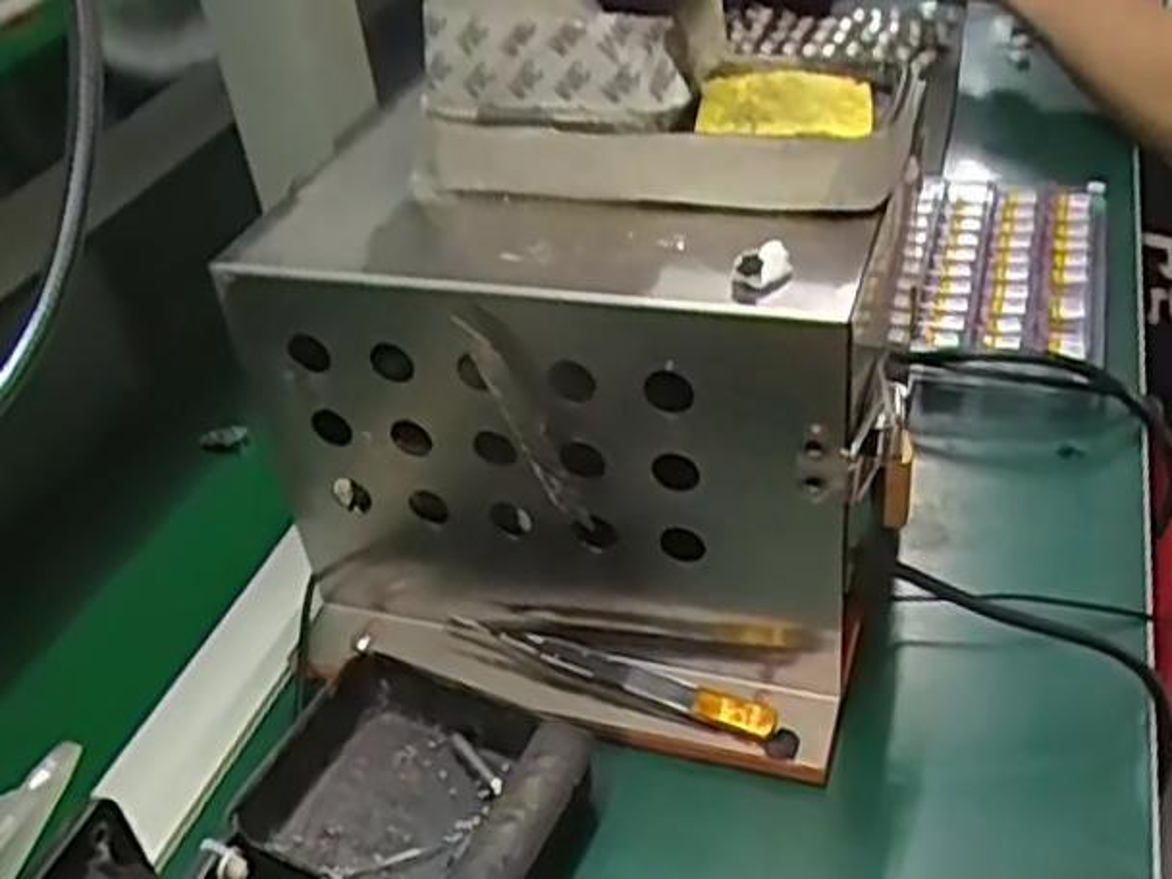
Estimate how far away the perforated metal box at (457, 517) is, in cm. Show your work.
Opposite edges: (224, 317), (909, 464)
True size parallel to the image plane ~ 23.8 cm
Apparent size = sqrt((909 - 224)**2 + (464 - 317)**2) = 701 px
Focal length ~ 1210 px
Depth = focal length * true size / apparent size = 1210 * 23.8 / 701 = 41.1 cm
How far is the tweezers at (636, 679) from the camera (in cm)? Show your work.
Opposite edges: (496, 636), (778, 725)
True size parallel to the image plane ~ 10.3 cm
Apparent size = sqrt((778 - 496)**2 + (725 - 636)**2) = 296 px
Depth = focal length * true size / apparent size = 1210 * 10.3 / 296 = 42.1 cm
